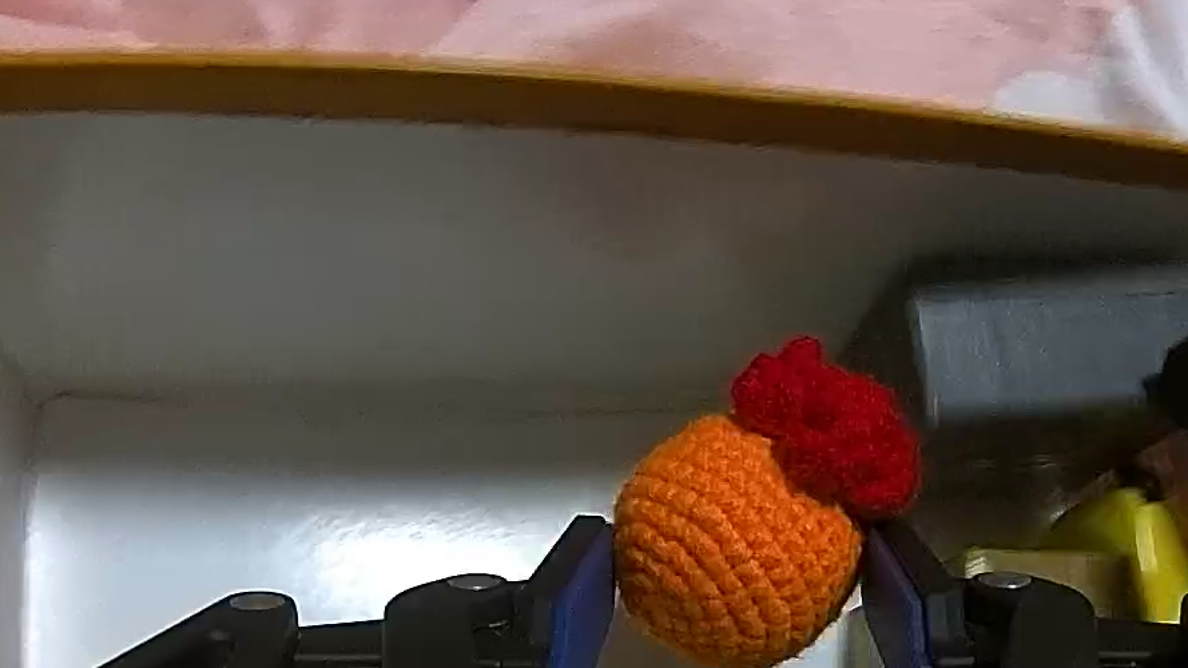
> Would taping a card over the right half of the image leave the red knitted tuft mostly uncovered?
no
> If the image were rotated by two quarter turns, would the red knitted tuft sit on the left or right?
left
